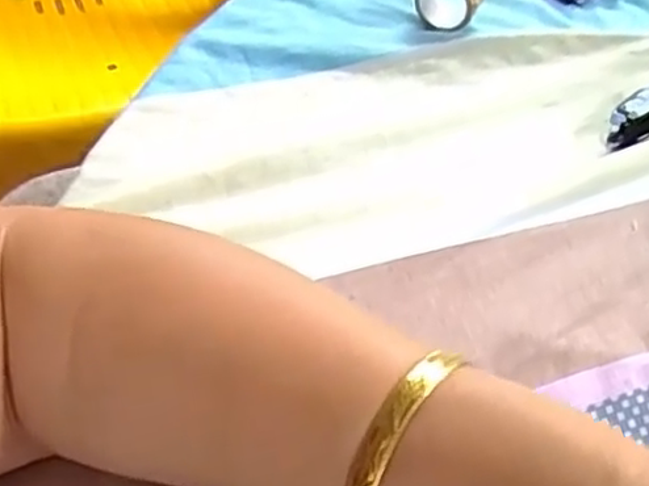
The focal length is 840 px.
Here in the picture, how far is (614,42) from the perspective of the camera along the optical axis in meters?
0.446

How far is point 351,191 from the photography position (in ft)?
1.233

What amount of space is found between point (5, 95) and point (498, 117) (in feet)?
3.031

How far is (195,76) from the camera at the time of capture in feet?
1.419

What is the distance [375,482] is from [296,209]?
0.592 feet

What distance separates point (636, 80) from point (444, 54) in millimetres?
104

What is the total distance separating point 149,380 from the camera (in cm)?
22.8

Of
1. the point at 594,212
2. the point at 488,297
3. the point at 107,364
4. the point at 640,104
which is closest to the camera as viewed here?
the point at 107,364

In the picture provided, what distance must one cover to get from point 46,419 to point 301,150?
178 mm

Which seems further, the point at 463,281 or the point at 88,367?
the point at 463,281

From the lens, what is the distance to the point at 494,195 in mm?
366

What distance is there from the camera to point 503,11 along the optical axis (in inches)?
19.02

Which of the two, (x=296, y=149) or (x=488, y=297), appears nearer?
(x=488, y=297)

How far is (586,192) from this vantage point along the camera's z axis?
1.211 feet

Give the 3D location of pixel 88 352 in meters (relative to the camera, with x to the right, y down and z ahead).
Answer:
(-0.063, 0.030, 0.234)

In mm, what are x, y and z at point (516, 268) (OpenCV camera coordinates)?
(79, 10, 337)

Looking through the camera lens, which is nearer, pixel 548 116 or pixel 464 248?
pixel 464 248

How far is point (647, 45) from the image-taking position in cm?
44.5

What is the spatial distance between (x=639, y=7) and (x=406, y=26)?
0.485ft

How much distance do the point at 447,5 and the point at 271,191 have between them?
16.3cm

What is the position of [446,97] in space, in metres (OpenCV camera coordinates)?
(0.062, -0.074, 0.420)

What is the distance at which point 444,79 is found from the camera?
432 millimetres

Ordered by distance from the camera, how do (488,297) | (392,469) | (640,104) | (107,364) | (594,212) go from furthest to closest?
(640,104)
(594,212)
(488,297)
(107,364)
(392,469)
